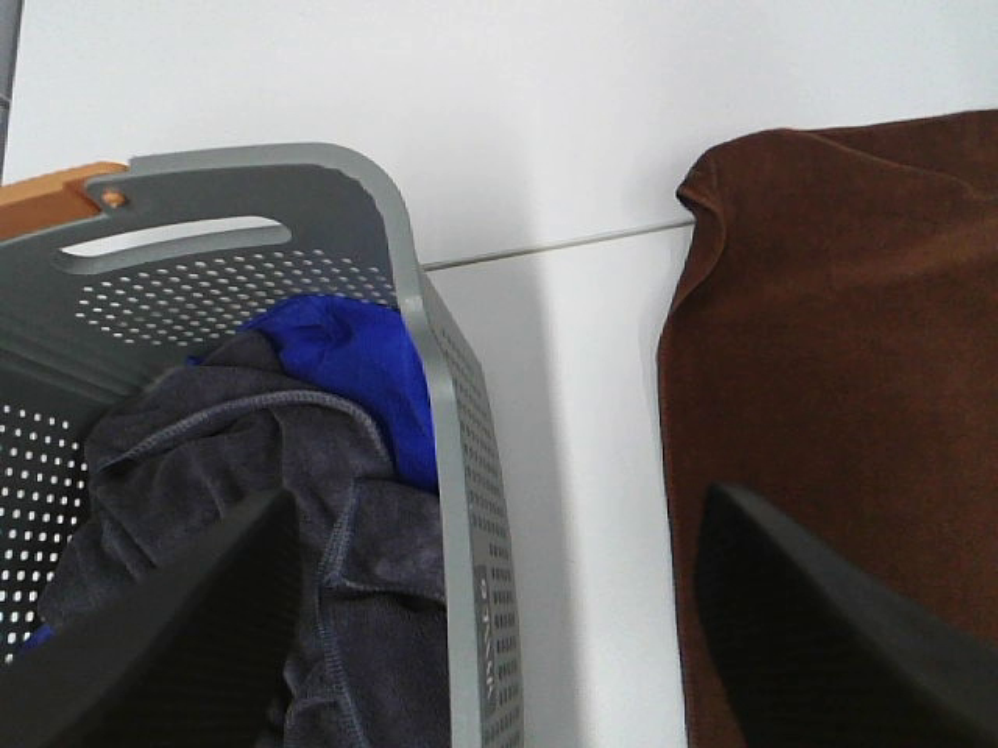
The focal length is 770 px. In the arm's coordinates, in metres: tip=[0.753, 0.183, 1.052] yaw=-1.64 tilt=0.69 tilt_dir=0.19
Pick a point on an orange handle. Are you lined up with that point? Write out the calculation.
Orange handle: at (47, 201)
Going straight down, the gripper lands at: (604, 570)
Gap right in the picture ≈ -0.229 m
Gap up in the picture ≈ 0.152 m
Picture right, in the arm's axes = (cos(yaw), sin(yaw)) = (cos(-1.64), sin(-1.64)) = (-0.069, -0.998)
Picture up, in the arm's axes = (-sin(yaw), cos(yaw)) = (0.998, -0.069)
Move = gap right * picture right + gap up * picture up = -0.229 * (-0.069, -0.998) + 0.152 * (0.998, -0.069) = (0.167, 0.218) m
Goal = tip + move = (0.753, 0.183) + (0.167, 0.218) = (0.920, 0.401) m
Length of the move = sqrt(0.167^2 + 0.218^2) = 0.275 m
Lined up (within 0.02 m)? 0.275 >= 0.02, so no
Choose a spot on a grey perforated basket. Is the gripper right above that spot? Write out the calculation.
Grey perforated basket: at (91, 326)
Going straight down, the gripper lands at: (604, 570)
Gap right in the picture ≈ -0.274 m
Gap up in the picture ≈ 0.127 m
Picture right, in the arm's axes = (cos(yaw), sin(yaw)) = (cos(-1.64), sin(-1.64)) = (-0.069, -0.998)
Picture up, in the arm's axes = (-sin(yaw), cos(yaw)) = (0.998, -0.069)
Move = gap right * picture right + gap up * picture up = -0.274 * (-0.069, -0.998) + 0.127 * (0.998, -0.069) = (0.146, 0.265) m
Goal = tip + move = (0.753, 0.183) + (0.146, 0.265) = (0.899, 0.448) m
Length of the move = sqrt(0.146^2 + 0.265^2) = 0.303 m
Lined up (within 0.02 m)? 0.303 >= 0.02, so no
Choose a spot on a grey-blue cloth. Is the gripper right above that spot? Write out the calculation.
Grey-blue cloth: at (226, 429)
Going straight down, the gripper lands at: (604, 570)
Gap right in the picture ≈ -0.196 m
Gap up in the picture ≈ 0.071 m
Picture right, in the arm's axes = (cos(yaw), sin(yaw)) = (cos(-1.64), sin(-1.64)) = (-0.069, -0.998)
Picture up, in the arm's axes = (-sin(yaw), cos(yaw)) = (0.998, -0.069)
Move = gap right * picture right + gap up * picture up = -0.196 * (-0.069, -0.998) + 0.071 * (0.998, -0.069) = (0.084, 0.191) m
Goal = tip + move = (0.753, 0.183) + (0.084, 0.191) = (0.837, 0.374) m
Length of the move = sqrt(0.084^2 + 0.191^2) = 0.209 m
Lined up (within 0.02 m)? 0.209 >= 0.02, so no
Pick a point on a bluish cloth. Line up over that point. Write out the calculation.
Bluish cloth: at (348, 346)
Going straight down, the gripper lands at: (604, 570)
Gap right in the picture ≈ -0.132 m
Gap up in the picture ≈ 0.116 m
Picture right, in the arm's axes = (cos(yaw), sin(yaw)) = (cos(-1.64), sin(-1.64)) = (-0.069, -0.998)
Picture up, in the arm's axes = (-sin(yaw), cos(yaw)) = (0.998, -0.069)
Move = gap right * picture right + gap up * picture up = -0.132 * (-0.069, -0.998) + 0.116 * (0.998, -0.069) = (0.125, 0.124) m
Goal = tip + move = (0.753, 0.183) + (0.125, 0.124) = (0.878, 0.307) m
Length of the move = sqrt(0.125^2 + 0.124^2) = 0.176 m
Lined up to begin with (within 0.02 m)? 0.176 >= 0.02, so no
